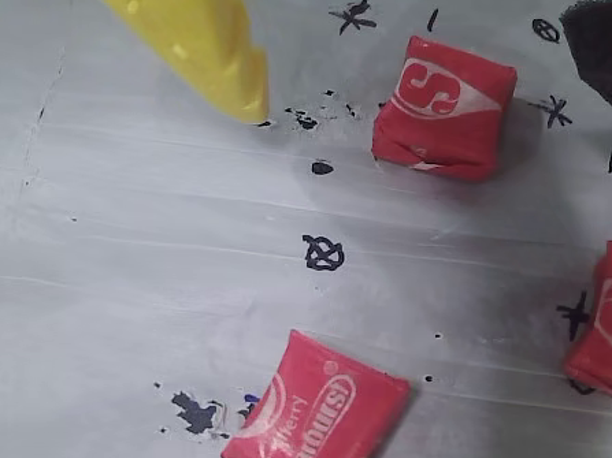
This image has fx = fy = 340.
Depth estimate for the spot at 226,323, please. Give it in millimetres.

approximately 117 millimeters

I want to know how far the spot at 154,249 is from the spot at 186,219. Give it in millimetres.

approximately 16 millimeters

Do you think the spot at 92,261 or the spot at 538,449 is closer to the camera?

the spot at 538,449

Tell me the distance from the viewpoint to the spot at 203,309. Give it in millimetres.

approximately 119 millimeters

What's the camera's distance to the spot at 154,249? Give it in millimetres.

approximately 125 millimeters

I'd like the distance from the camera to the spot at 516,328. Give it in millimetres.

approximately 112 millimeters

